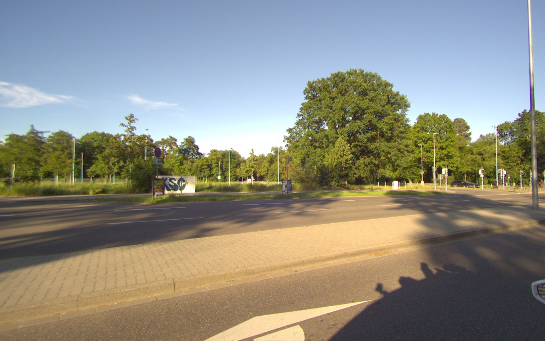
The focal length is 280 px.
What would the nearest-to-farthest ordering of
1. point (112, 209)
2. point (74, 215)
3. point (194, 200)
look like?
point (74, 215) → point (112, 209) → point (194, 200)

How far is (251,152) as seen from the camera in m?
51.1

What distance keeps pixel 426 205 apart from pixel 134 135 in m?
21.1

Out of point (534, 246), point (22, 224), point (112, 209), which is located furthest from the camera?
point (112, 209)

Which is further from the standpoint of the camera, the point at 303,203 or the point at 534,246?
the point at 303,203

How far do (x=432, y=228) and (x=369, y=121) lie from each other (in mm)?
41341

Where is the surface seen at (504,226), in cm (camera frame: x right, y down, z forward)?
(672, 151, 815)

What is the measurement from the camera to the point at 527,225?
8491 millimetres

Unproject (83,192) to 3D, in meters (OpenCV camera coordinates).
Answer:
(-13.45, 1.38, 19.66)

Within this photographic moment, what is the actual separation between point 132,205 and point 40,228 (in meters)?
5.71

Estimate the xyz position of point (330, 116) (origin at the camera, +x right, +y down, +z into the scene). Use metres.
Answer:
(8.98, -8.64, 44.72)

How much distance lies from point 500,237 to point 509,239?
0.26 meters

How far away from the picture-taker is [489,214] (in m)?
9.60

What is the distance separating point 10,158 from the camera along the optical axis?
1976cm

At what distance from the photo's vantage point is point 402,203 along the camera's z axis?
14.3 meters

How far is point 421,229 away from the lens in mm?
6835

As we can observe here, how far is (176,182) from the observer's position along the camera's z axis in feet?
77.5

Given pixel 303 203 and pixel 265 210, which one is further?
pixel 303 203

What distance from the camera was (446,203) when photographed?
1465cm

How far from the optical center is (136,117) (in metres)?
23.3

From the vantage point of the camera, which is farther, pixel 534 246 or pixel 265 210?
pixel 265 210

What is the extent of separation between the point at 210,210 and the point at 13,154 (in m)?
17.6

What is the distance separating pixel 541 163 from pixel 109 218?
3884 inches
